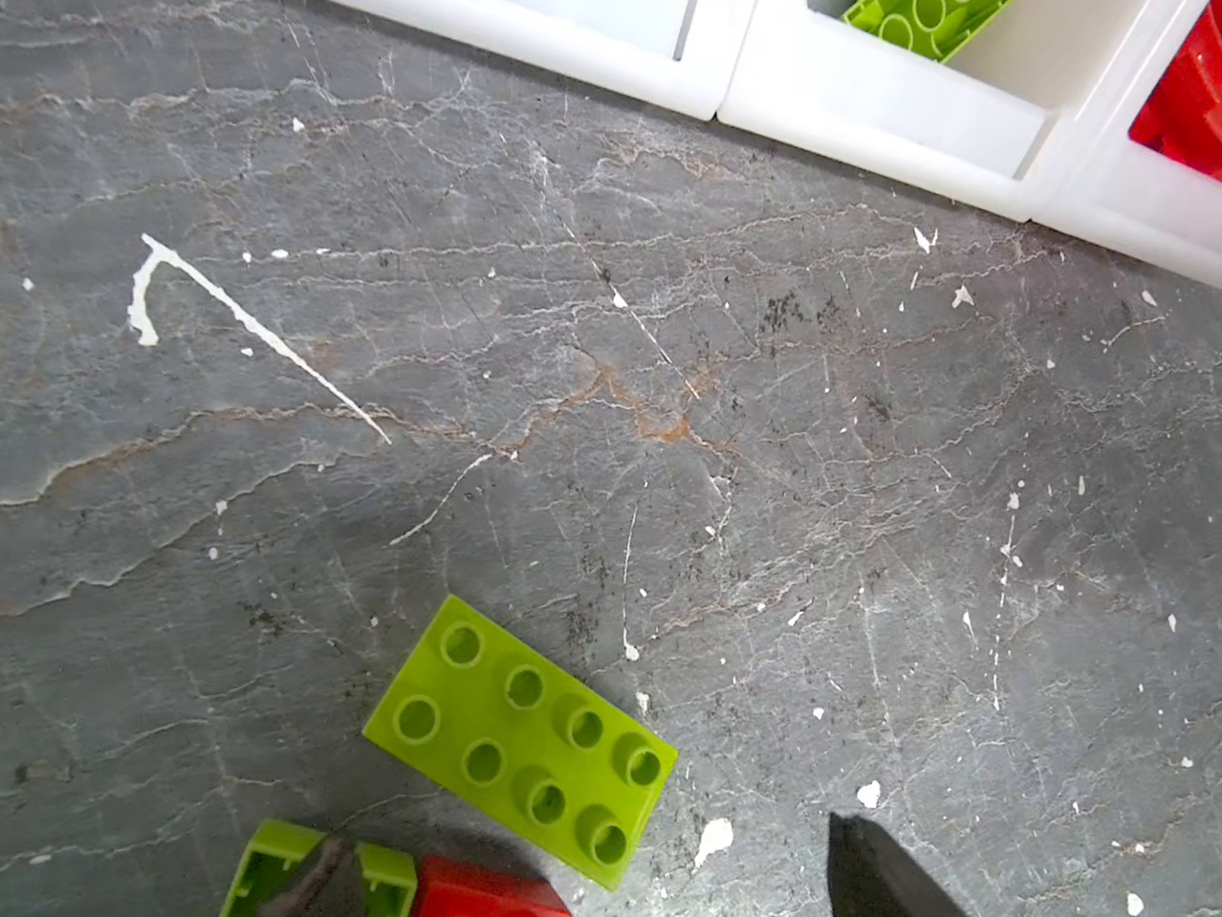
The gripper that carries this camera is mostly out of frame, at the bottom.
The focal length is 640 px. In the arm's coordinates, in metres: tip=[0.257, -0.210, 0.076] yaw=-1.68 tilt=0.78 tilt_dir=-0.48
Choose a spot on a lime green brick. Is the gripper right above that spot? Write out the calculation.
Lime green brick: at (927, 6)
Spot straight below the gripper: (530, 823)
Gap right in the picture ~ 0.125 m
Gap up in the picture ~ 0.229 m
Picture right, in the arm's axes = (cos(yaw), sin(yaw)) = (cos(-1.68), sin(-1.68)) = (-0.109, -0.994)
Picture up, in the arm's axes = (-sin(yaw), cos(yaw)) = (0.994, -0.109)
Move = gap right * picture right + gap up * picture up = 0.125 * (-0.109, -0.994) + 0.229 * (0.994, -0.109) = (0.214, -0.149) m
Target = tip + move = (0.257, -0.210) + (0.214, -0.149) = (0.471, -0.359) m
Length of the move = sqrt(0.214**2 + (-0.149)**2) = 0.261 m
Lined up (within 0.02 m)? 0.261 >= 0.02, so no
